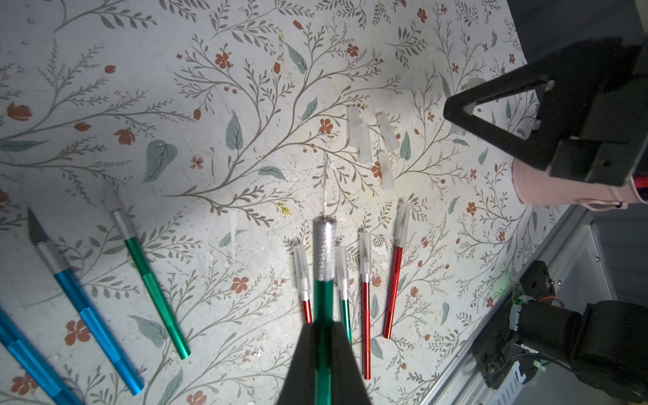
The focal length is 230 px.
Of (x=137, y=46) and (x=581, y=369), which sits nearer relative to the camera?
(x=137, y=46)

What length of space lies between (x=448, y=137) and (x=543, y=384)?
412 mm

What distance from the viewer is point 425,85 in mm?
301

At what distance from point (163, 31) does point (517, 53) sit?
0.51 meters

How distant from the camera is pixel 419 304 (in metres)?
0.28

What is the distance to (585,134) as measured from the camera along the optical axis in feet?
0.40

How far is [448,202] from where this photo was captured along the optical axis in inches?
12.18

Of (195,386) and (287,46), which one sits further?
(287,46)

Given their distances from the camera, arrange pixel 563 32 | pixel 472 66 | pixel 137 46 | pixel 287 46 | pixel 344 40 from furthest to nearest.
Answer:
1. pixel 563 32
2. pixel 472 66
3. pixel 344 40
4. pixel 287 46
5. pixel 137 46

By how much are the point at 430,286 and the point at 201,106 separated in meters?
0.31

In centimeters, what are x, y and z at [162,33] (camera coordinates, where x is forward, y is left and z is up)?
(18.1, 12.8, 12.5)

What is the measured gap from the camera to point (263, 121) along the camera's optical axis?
212mm

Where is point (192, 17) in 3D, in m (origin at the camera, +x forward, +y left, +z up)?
(0.191, 0.109, 0.144)

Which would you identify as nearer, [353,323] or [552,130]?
[552,130]

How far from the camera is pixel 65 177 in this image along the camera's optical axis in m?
0.15

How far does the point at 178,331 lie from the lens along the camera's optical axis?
0.17 m

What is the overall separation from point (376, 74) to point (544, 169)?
18.7cm

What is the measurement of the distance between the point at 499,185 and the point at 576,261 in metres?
0.26

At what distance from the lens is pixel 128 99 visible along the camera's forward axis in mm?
171

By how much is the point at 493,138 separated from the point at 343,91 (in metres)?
0.15

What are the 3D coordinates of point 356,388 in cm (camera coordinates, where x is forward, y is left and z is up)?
(6.3, -0.9, -4.7)

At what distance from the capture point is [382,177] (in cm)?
26.3

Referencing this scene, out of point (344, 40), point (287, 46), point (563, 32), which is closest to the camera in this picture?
point (287, 46)
